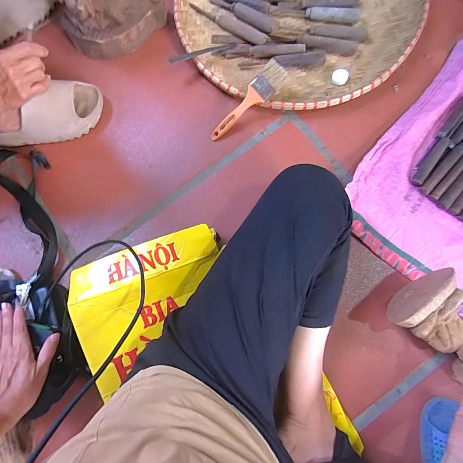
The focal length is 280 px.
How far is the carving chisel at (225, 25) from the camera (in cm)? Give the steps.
Edge pixels: (189, 2), (263, 44)
Physical span across the view ≈ 17.6 cm
Apparent span = √((263 - 189)² + (44 - 2)²) = 85 px
Distance = focal length × physical span / apparent span = 280 × 17.6 / 85 = 58.0 cm
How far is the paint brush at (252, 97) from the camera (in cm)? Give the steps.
Edge pixels: (281, 65), (214, 141)
Physical span across the view ≈ 19.5 cm
Apparent span = √((281 - 214)² + (141 - 65)²) = 101 px
Distance = focal length × physical span / apparent span = 280 × 19.5 / 101 = 54.1 cm
